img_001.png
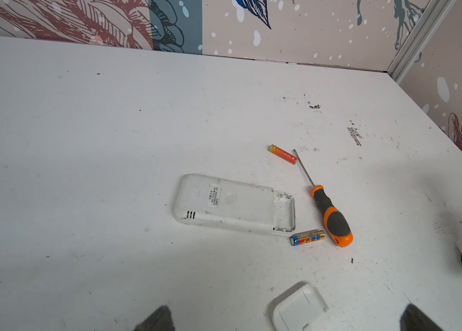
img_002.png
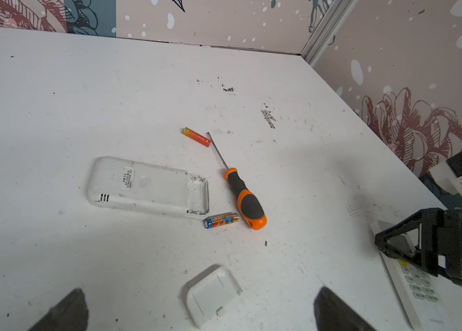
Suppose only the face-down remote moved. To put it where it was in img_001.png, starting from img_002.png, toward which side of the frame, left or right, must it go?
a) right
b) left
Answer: a)
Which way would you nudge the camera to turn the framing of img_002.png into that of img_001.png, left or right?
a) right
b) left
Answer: b)
